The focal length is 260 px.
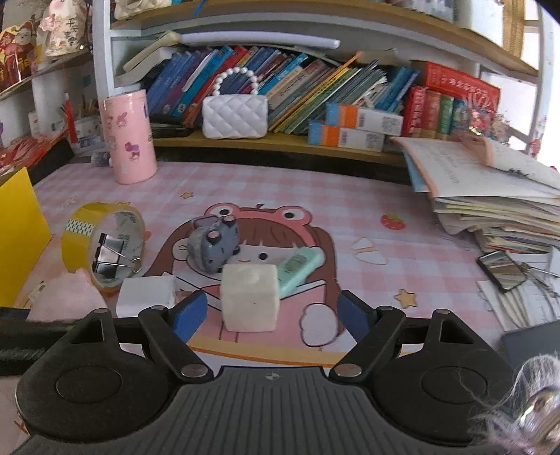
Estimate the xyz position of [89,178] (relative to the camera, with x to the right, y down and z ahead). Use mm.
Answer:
(-389, -116, 451)

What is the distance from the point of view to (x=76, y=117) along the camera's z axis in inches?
24.87

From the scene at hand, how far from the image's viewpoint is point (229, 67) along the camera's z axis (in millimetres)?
453

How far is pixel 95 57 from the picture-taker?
1.211 feet

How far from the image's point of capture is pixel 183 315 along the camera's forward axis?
0.319 ft

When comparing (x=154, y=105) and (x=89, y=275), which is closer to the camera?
(x=89, y=275)

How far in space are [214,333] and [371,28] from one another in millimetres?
595

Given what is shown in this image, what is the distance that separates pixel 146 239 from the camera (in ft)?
0.975

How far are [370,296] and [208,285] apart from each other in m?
0.157

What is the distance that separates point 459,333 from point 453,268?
256mm

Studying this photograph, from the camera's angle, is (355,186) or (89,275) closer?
(89,275)

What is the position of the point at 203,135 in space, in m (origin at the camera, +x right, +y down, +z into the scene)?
(-0.141, -0.203, 0.506)

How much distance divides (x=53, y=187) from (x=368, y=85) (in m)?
0.704

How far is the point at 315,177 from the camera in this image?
1.452ft

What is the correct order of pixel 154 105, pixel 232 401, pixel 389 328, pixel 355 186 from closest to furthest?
pixel 232 401, pixel 389 328, pixel 355 186, pixel 154 105

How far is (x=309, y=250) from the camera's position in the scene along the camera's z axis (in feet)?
0.854

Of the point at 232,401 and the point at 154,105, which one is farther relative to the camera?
the point at 154,105

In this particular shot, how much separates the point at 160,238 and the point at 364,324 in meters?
0.269

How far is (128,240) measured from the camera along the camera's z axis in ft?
0.829

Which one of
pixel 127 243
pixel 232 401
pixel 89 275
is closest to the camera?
pixel 232 401

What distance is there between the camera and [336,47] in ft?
1.303

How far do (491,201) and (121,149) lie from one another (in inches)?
22.48

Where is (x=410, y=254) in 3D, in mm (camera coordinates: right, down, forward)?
(168, 26, 286)
